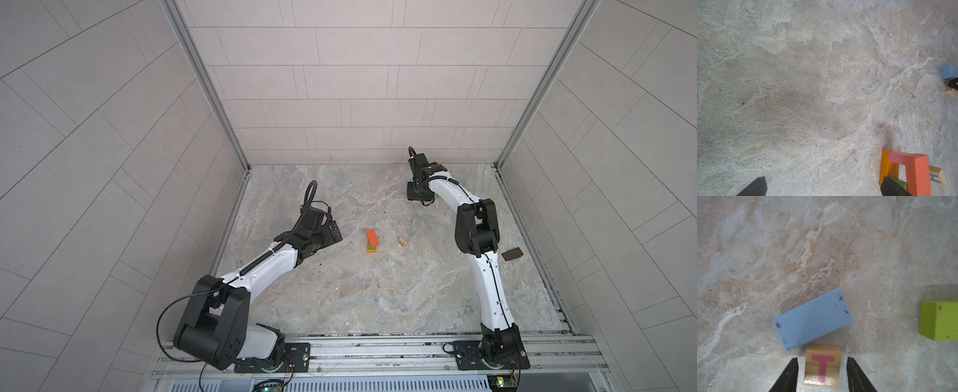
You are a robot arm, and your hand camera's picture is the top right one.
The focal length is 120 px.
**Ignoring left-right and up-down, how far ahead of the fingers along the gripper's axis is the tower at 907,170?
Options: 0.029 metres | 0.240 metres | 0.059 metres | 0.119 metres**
0.059 metres

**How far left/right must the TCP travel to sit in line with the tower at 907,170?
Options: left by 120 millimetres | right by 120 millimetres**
right by 120 millimetres

